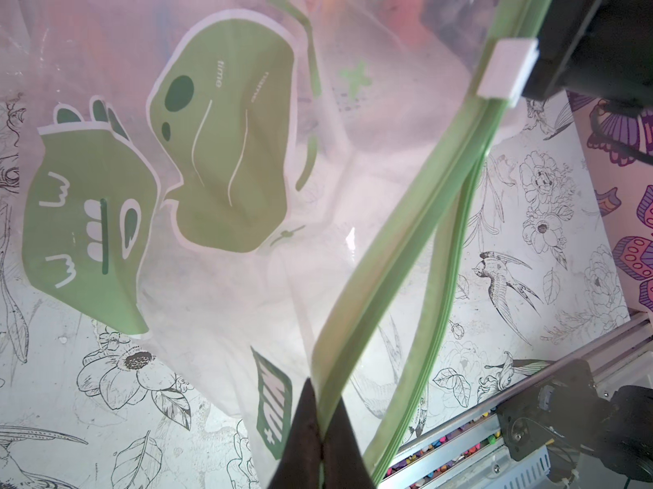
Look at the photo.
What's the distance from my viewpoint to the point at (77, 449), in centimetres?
24.7

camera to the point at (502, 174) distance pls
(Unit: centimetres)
46.4

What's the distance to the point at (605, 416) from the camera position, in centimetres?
34.4

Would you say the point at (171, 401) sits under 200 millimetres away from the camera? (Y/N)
N

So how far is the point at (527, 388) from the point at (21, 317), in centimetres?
62.0

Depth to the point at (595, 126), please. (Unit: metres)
0.527

